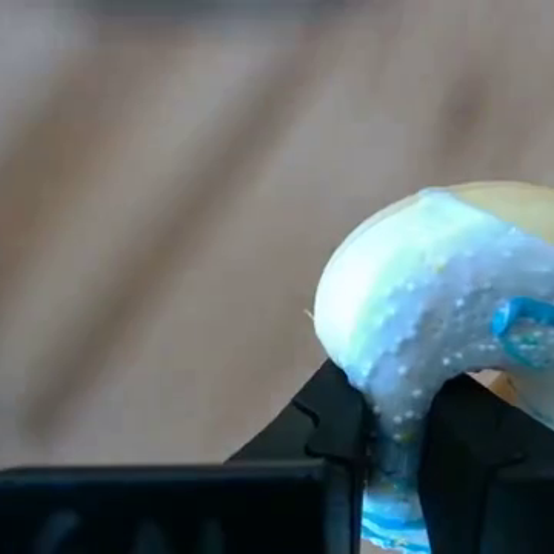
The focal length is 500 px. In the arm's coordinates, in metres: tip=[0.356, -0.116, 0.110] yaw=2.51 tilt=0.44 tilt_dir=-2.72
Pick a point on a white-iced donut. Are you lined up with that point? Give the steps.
White-iced donut: pixel (507, 314)
Spot straight below the gripper: (315, 332)
Error right in the picture ≈ 0.007 m
Error up in the picture ≈ 0.013 m
Picture right, in the arm's axes = (cos(yaw), sin(yaw)) = (cos(2.51), sin(2.51)) = (-0.807, 0.590)
Picture up, in the arm's axes = (-sin(yaw), cos(yaw)) = (-0.590, -0.807)
Move = error right × picture right + error up × picture up = 0.007 × (-0.807, 0.590) + 0.013 × (-0.590, -0.807) = (-0.013, -0.006) m
Goal = tip + move = (0.356, -0.116) + (-0.013, -0.006) = (0.343, -0.122) m
Length of the move = √((-0.013)² + (-0.006)²) = 0.014 m
Lined up (within 0.02 m)? 0.014 < 0.02, so yes
